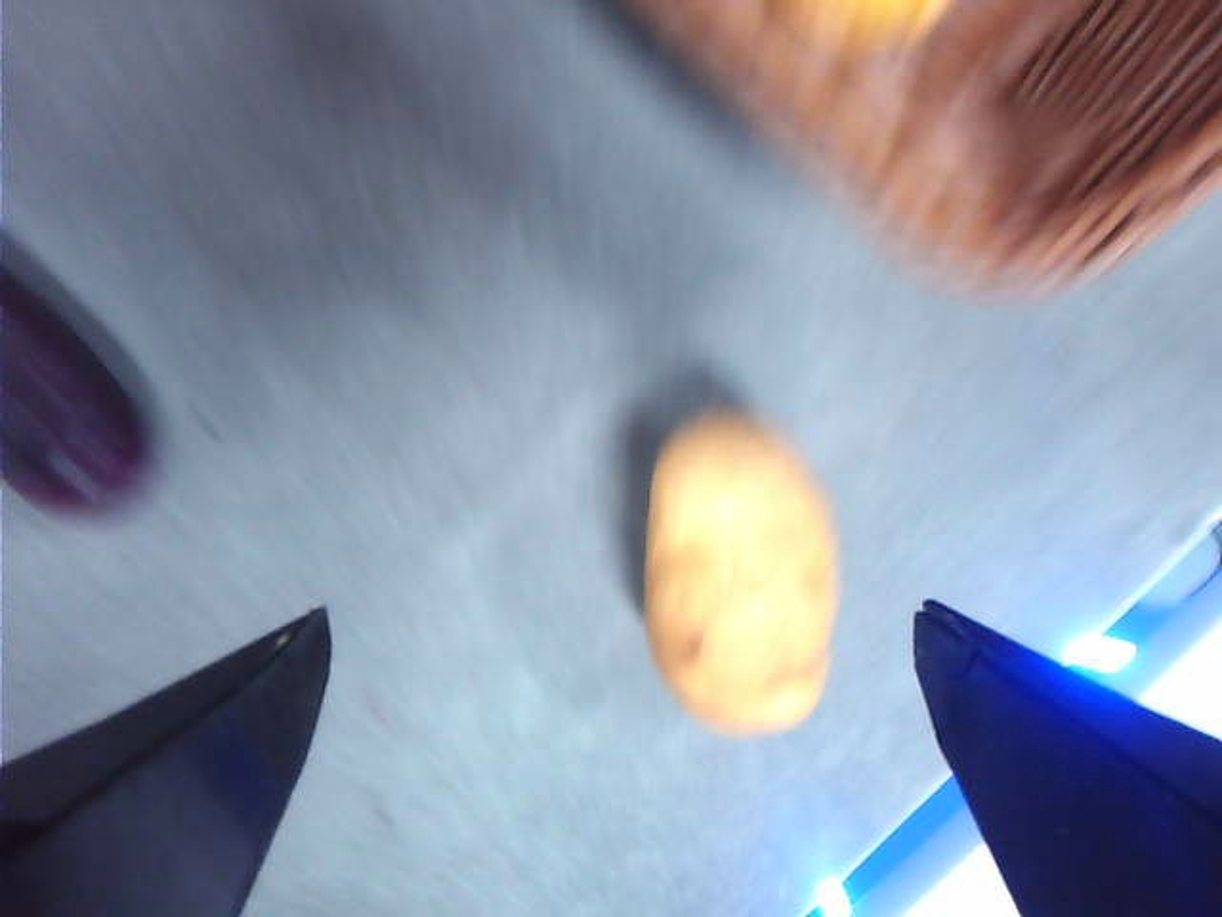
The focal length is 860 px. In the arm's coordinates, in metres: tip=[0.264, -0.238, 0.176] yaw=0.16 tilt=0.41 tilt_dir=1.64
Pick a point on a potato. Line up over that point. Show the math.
Potato: pixel (739, 574)
Spot straight below the gripper: (606, 563)
Error right in the image ≈ 0.036 m
Error up in the image ≈ 0.000 m
Image right, in the arm's axes = (cos(yaw), sin(yaw)) = (cos(0.16), sin(0.16)) = (0.987, 0.159)
Image up, in the arm's axes = (-sin(yaw), cos(yaw)) = (-0.159, 0.987)
Move = error right * image right + error up * image up = 0.036 * (0.987, 0.159) + 0.000 * (-0.159, 0.987) = (0.036, 0.006) m
Goal = tip + move = (0.264, -0.238) + (0.036, 0.006) = (0.300, -0.232) m
Distance to move = sqrt(0.036^2 + 0.006^2) = 0.036 m
Lined up already (within 0.02 m)? 0.036 >= 0.02, so no
